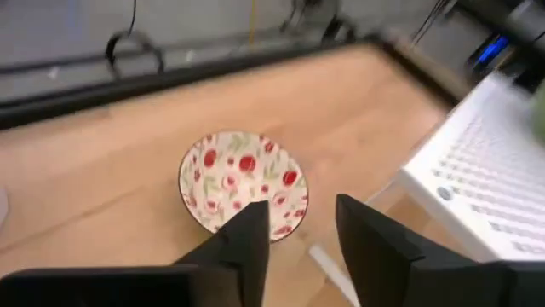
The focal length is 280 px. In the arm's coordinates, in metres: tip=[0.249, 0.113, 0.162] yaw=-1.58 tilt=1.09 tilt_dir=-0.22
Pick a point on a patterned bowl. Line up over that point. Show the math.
Patterned bowl: pixel (239, 170)
Spot straight below the gripper: (210, 302)
Gap right in the picture ≈ 0.008 m
Gap up in the picture ≈ 0.127 m
Picture right, in the arm's axes = (cos(yaw), sin(yaw)) = (cos(-1.58), sin(-1.58)) = (-0.009, -1.000)
Picture up, in the arm's axes = (-sin(yaw), cos(yaw)) = (1.000, -0.009)
Move = gap right * picture right + gap up * picture up = 0.008 * (-0.009, -1.000) + 0.127 * (1.000, -0.009) = (0.127, -0.009) m
Target = tip + move = (0.249, 0.113) + (0.127, -0.009) = (0.376, 0.104) m
Length of the move = sqrt(0.127^2 + (-0.009)^2) = 0.127 m
Already lined up (within 0.02 m)? 0.127 >= 0.02, so no
